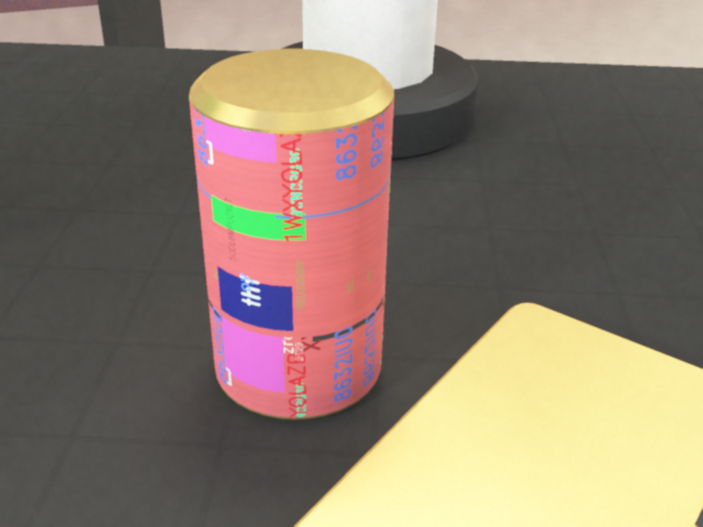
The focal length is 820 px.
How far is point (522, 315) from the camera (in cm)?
34.4
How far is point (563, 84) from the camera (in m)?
0.606
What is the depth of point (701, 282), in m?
0.389
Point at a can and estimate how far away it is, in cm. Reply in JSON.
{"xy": [294, 226], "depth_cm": 25.7}
